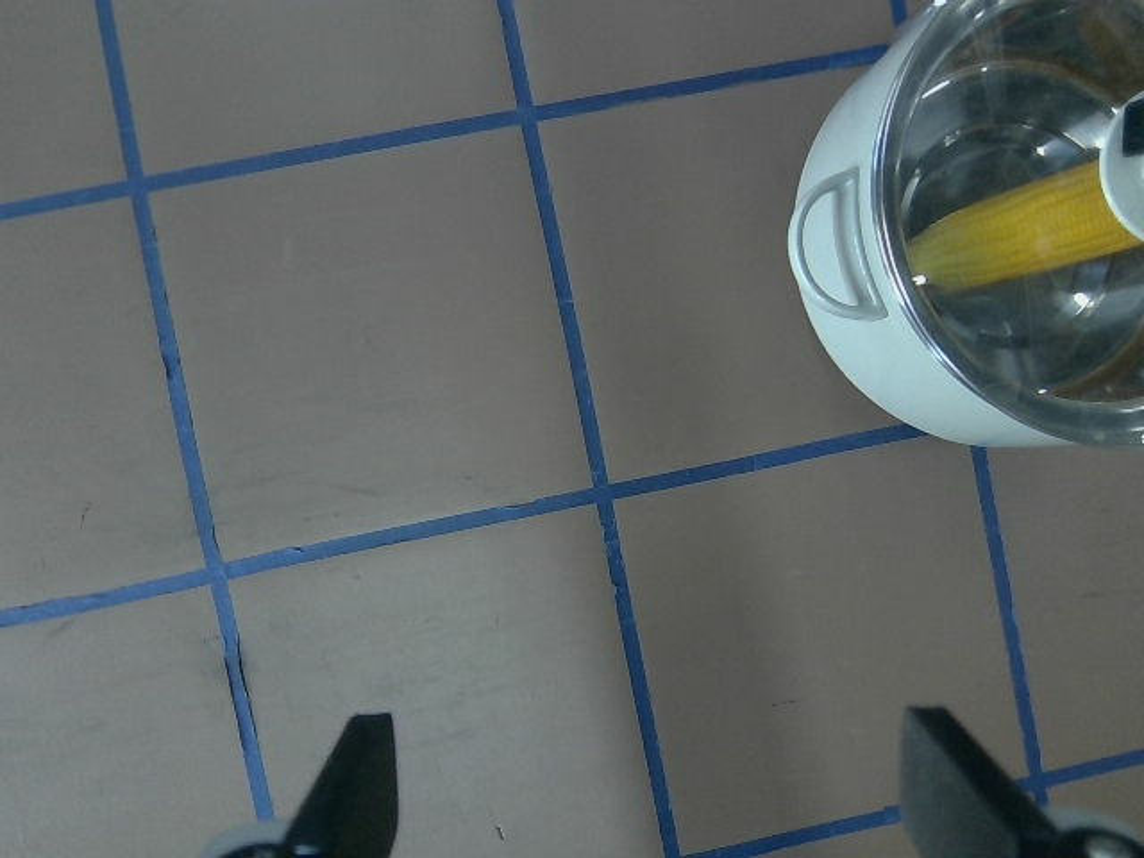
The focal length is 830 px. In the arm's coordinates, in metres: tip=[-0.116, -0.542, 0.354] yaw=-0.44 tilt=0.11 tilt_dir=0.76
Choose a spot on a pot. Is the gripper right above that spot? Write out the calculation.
Pot: pixel (841, 360)
Spot straight below the gripper: (574, 524)
Error right in the image ~ 0.154 m
Error up in the image ~ 0.098 m
Image right, in the arm's axes = (cos(yaw), sin(yaw)) = (cos(-0.44), sin(-0.44)) = (0.905, -0.426)
Image up, in the arm's axes = (-sin(yaw), cos(yaw)) = (0.426, 0.905)
Move = error right * image right + error up * image up = 0.154 * (0.905, -0.426) + 0.098 * (0.426, 0.905) = (0.181, 0.023) m
Target = tip + move = (-0.116, -0.542) + (0.181, 0.023) = (0.065, -0.519) m
Length of the move = sqrt(0.181**2 + 0.023**2) = 0.182 m
Lined up (within 0.02 m)? 0.182 >= 0.02, so no
